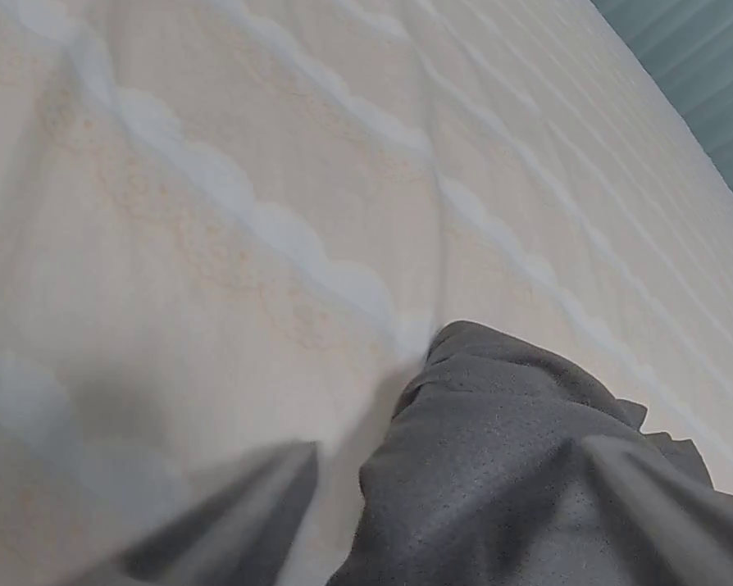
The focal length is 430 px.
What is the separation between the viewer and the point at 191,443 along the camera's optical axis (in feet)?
0.305

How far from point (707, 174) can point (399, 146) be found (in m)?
1.014

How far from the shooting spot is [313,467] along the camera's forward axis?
0.102m

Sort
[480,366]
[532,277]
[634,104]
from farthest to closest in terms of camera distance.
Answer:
[634,104]
[532,277]
[480,366]

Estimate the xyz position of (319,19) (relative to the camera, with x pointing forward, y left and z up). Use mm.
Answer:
(176, 26, 126)

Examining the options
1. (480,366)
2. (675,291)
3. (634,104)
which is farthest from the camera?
(634,104)

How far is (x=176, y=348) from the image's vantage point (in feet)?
0.326

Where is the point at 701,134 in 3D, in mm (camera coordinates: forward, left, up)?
(1260, -1294, 598)

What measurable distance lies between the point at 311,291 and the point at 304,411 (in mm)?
34

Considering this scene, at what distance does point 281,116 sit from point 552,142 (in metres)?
0.213

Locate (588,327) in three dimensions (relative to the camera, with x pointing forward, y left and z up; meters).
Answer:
(0.207, -0.116, -0.021)

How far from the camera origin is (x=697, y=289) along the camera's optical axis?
35.5 centimetres

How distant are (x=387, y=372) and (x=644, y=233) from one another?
1.010 ft

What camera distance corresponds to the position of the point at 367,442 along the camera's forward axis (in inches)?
4.61

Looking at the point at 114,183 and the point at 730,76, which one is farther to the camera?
the point at 730,76

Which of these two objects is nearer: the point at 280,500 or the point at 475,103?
the point at 280,500

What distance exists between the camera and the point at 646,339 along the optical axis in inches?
9.54

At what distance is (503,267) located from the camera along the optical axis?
0.183 meters

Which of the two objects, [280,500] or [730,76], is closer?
[280,500]

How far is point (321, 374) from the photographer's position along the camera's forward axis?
0.116 metres

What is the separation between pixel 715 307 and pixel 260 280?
1.598 feet

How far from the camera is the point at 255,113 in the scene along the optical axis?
0.137 meters

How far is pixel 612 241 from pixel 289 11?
0.252 m
